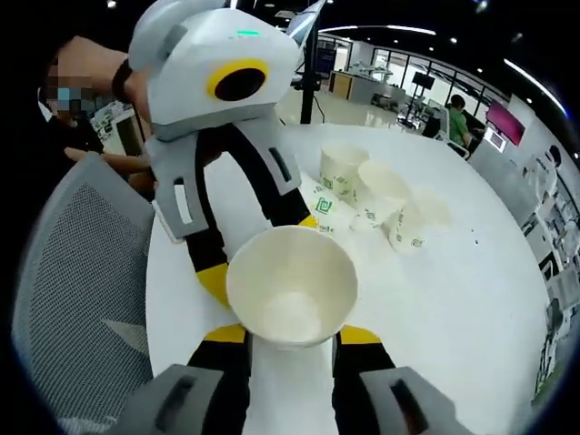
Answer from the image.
> Give me the depth of the surface at <346, 126>. Give it in millimetres.
565 millimetres
> How far into the scene is the surface at <369, 203>, counting from the camera? Give it in millimetres.
214 millimetres
> Checking: how far is the surface at <134, 295> from my camera right now? Give it in millimetres.
194 millimetres
> Compute the norm of the vector from the surface at <376, 137> to the surface at <369, 203>. Give it in millimetres.
440 millimetres
